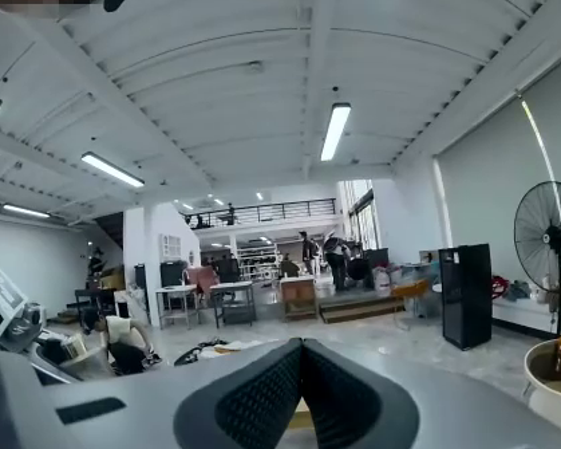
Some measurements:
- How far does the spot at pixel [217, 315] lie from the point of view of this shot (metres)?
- Close to 3.907 metres.
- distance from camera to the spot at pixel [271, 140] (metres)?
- Estimated at 3.018 metres.
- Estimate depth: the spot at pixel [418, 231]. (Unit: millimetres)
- Somewhere near 3353 millimetres.
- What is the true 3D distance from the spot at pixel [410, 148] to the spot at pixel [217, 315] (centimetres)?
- Estimated: 505.2 centimetres.
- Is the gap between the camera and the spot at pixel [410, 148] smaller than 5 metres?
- Yes.
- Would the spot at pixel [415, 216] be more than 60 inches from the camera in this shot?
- Yes.
